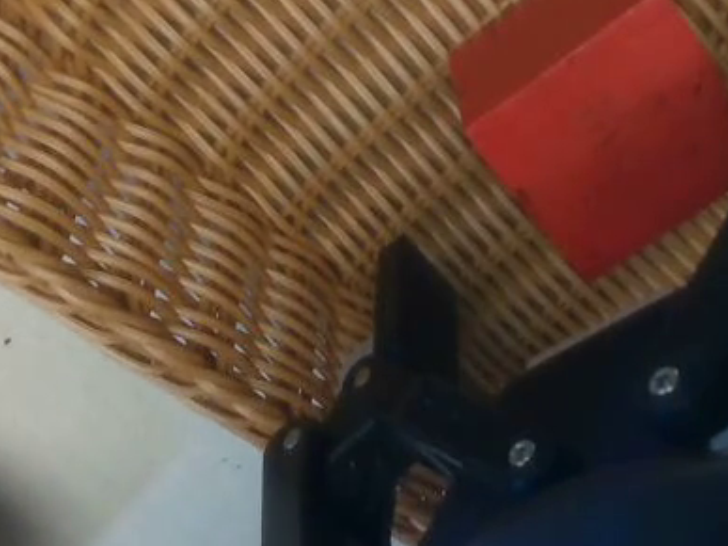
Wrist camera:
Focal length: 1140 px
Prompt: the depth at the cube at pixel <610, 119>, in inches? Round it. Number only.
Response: 9

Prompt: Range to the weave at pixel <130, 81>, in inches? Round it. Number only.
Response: 12

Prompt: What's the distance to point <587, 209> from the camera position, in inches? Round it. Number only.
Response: 10

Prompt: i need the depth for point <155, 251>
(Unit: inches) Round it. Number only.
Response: 11

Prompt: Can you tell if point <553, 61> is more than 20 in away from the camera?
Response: no

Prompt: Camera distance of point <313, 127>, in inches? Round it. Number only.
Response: 12

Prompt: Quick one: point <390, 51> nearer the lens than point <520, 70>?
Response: no

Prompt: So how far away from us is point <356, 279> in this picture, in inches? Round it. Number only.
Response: 13

